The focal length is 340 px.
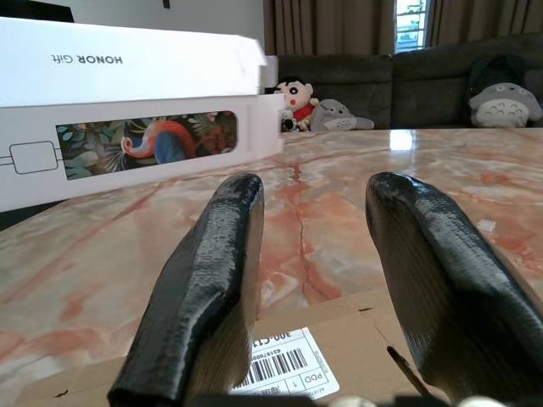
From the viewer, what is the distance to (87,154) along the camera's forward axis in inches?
8.51

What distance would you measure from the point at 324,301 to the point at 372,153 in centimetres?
44.7

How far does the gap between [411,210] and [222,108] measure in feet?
0.686

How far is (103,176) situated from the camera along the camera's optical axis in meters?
0.224

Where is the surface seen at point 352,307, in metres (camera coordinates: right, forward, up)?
(0.064, 0.254, -0.083)

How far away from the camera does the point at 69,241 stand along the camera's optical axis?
425mm

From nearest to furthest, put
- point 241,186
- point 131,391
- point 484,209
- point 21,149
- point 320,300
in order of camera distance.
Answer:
point 131,391 → point 241,186 → point 21,149 → point 320,300 → point 484,209

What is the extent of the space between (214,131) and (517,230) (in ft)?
1.051

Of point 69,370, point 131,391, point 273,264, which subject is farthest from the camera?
point 273,264

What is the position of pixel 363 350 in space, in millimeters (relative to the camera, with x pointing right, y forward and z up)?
(61, 215, -98)

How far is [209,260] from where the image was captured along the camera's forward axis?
5.9 centimetres

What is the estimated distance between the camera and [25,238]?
0.447 meters

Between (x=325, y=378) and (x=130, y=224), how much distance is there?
34.2 centimetres

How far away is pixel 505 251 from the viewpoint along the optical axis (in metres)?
0.313

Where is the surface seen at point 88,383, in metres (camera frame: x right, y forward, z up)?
(-0.110, 0.212, -0.117)

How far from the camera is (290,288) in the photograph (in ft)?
0.961

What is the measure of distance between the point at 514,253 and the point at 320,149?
454mm

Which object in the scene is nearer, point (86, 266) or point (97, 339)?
point (97, 339)

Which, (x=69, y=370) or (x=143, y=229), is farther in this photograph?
(x=143, y=229)

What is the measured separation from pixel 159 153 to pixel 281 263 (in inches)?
6.30

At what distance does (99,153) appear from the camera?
8.62 inches

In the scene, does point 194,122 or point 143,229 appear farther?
point 143,229

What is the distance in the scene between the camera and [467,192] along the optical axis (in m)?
0.448
